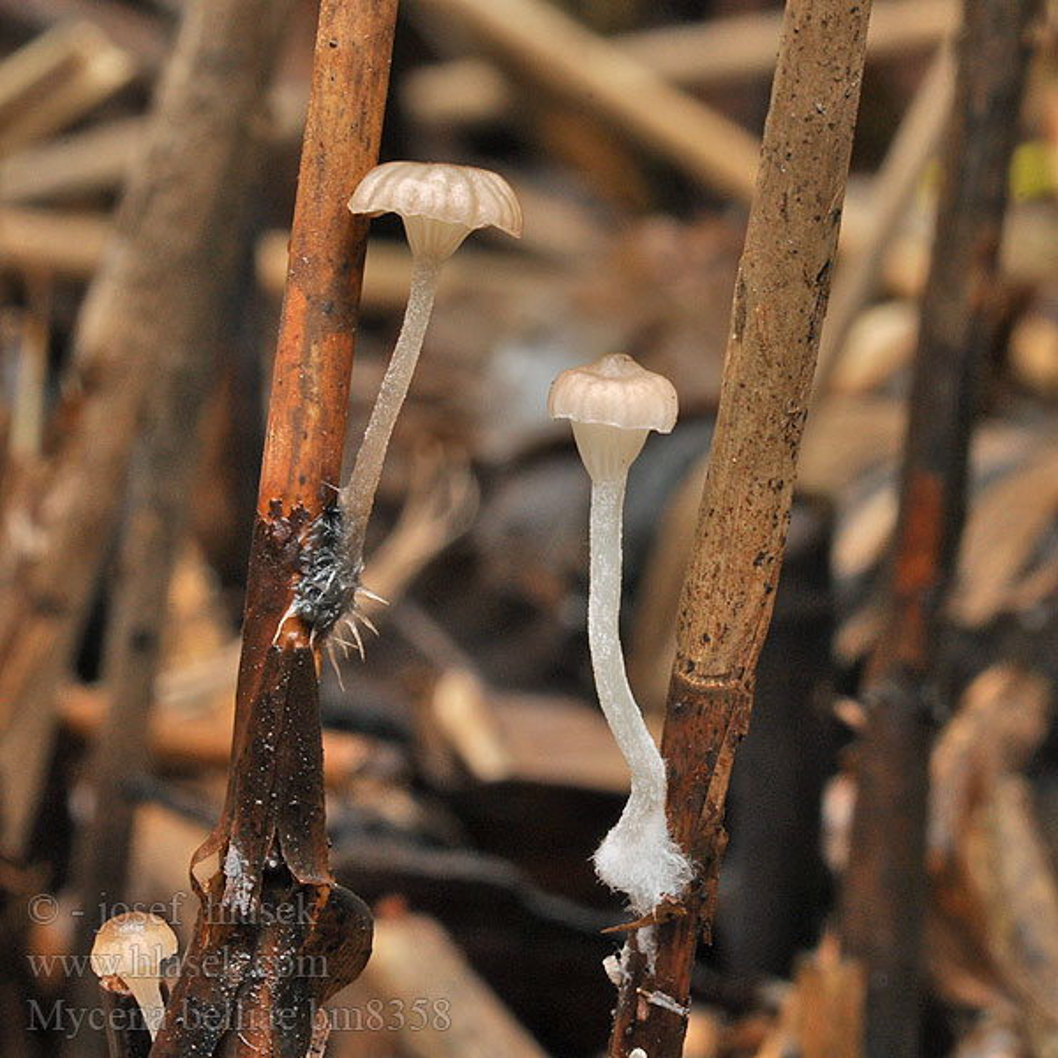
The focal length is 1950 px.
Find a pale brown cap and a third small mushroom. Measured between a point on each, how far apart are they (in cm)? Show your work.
Pale brown cap: pixel (438, 203), depth ≈ 6.6 cm
Third small mushroom: pixel (607, 461), depth ≈ 6.9 cm
Gap in the image plane ≈ 1.1 cm
Depth gap = 6.9 − 6.6 = 0.3 cm
Distance = √(gap in the image plane² + depth gap²) = √(1.1² + 0.3²) = 1.1 cm
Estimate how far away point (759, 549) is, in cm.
7.0
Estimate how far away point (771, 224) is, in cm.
6.8
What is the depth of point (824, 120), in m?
0.068
